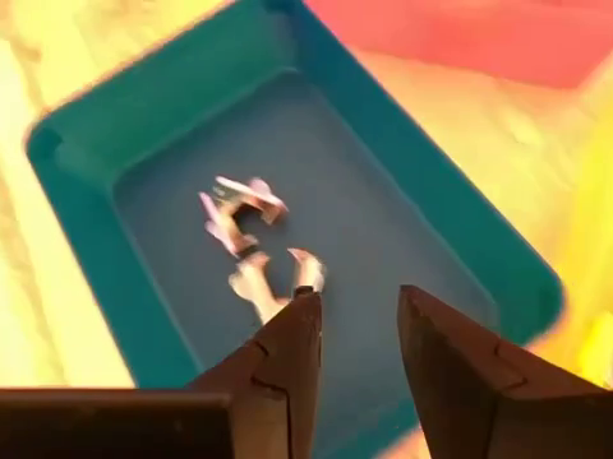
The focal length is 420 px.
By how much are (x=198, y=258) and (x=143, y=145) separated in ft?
0.302

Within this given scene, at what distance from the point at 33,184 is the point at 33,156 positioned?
9.1cm

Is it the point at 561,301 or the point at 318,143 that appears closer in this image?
the point at 561,301

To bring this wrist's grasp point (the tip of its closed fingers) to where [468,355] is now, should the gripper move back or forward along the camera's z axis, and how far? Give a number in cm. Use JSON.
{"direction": "back", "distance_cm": 4.2}

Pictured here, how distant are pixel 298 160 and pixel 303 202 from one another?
3.2cm

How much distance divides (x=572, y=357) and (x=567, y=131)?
14.7 centimetres

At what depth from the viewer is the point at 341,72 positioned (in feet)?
0.871

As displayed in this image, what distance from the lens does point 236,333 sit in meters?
0.257

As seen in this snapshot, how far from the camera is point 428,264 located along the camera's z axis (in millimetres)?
253

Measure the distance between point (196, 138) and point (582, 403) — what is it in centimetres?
29.8

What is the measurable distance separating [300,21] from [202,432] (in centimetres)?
27.6

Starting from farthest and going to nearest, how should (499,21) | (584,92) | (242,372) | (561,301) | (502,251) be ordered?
(584,92) → (499,21) → (502,251) → (561,301) → (242,372)

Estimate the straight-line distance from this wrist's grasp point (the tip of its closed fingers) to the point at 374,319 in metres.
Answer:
0.146

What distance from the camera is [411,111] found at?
291 mm

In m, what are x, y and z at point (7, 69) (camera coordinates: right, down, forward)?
(-0.254, -0.136, 0.355)

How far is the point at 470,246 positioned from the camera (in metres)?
0.233

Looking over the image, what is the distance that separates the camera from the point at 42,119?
0.793 ft

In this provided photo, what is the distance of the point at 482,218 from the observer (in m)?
0.208

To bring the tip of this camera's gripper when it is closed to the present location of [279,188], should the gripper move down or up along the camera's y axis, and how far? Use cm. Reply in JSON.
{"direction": "up", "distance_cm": 4.8}

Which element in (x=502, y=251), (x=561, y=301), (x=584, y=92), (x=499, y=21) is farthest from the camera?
(x=584, y=92)

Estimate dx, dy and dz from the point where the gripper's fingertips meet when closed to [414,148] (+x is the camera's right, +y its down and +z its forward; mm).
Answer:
(48, -65, 124)

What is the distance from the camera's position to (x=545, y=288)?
18.9 centimetres

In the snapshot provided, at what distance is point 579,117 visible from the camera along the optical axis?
10.67 inches

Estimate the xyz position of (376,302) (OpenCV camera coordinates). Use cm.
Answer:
(4.3, 4.5, 25.1)

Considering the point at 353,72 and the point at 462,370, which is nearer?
the point at 462,370

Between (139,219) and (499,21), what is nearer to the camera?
(499,21)

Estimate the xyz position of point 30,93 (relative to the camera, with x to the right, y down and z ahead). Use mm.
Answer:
(-227, -112, 343)
